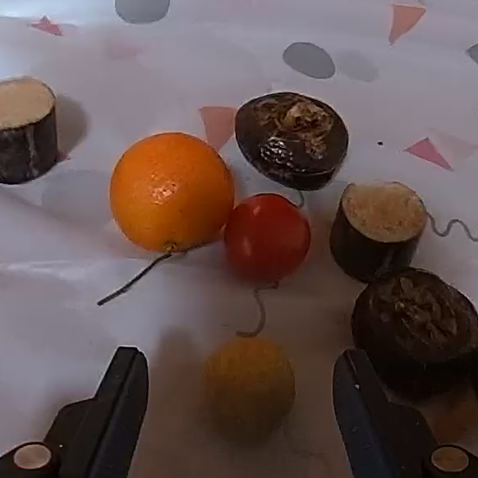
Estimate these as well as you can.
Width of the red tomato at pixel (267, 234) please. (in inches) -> ~1.1 inches
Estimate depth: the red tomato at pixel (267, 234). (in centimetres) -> ~16.1 centimetres
